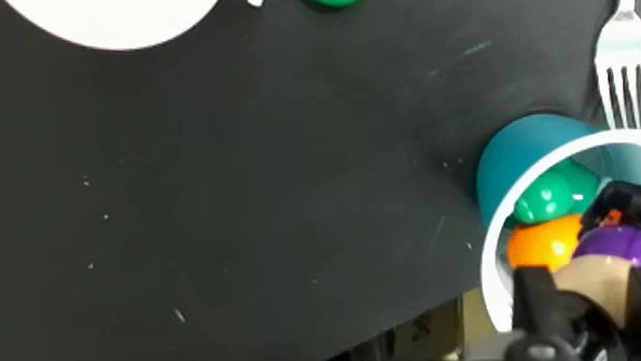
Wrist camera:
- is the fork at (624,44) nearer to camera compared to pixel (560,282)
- No
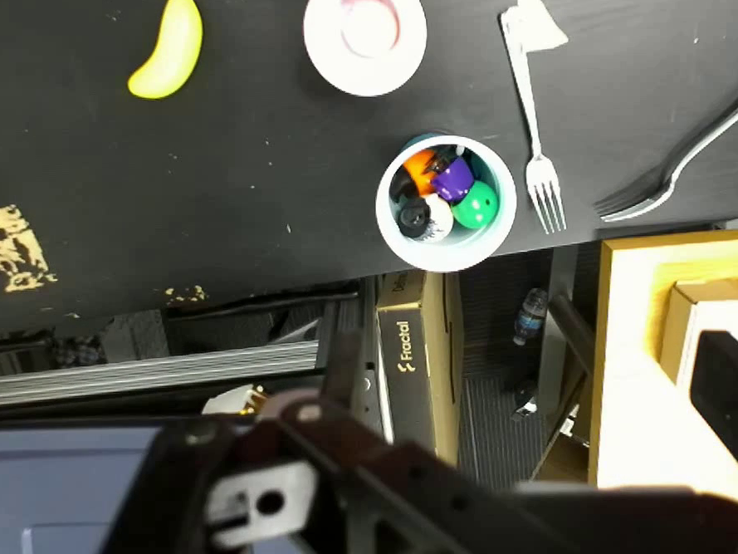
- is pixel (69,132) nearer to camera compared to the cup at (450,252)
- No
